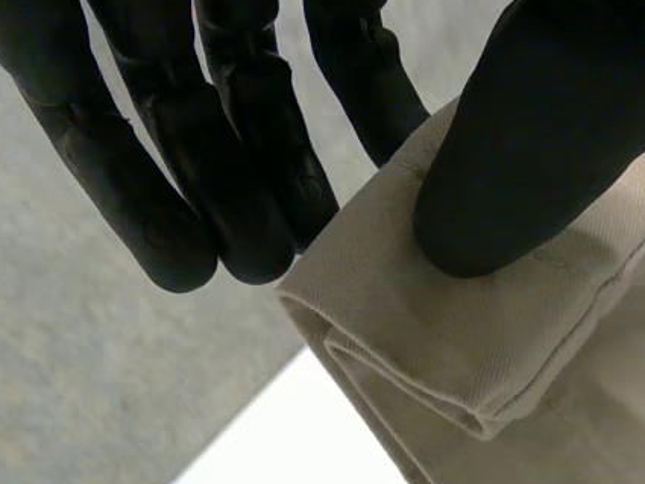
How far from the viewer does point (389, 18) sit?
2.468 ft

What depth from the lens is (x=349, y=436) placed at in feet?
1.69

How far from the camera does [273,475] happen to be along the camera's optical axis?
1.749ft

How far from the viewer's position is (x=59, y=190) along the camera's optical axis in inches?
22.83

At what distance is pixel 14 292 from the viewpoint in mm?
565

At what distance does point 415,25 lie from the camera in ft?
2.53

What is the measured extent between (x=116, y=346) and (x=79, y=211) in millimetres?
143

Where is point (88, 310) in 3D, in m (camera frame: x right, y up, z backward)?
(-0.237, -0.070, -0.599)

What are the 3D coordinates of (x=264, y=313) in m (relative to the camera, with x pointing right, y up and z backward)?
(-0.067, -0.084, -0.691)

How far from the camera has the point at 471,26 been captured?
2.675ft

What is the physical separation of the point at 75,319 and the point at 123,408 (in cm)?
10.9

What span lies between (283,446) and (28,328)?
27.3 cm

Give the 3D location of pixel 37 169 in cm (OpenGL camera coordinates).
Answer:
(-27.0, 6.8, -56.9)

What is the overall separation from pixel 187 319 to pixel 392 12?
0.45 metres

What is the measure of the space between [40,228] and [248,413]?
11.51 inches

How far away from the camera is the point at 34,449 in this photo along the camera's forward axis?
579mm

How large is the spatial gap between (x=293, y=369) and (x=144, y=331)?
0.569ft

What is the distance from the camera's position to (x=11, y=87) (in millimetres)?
554
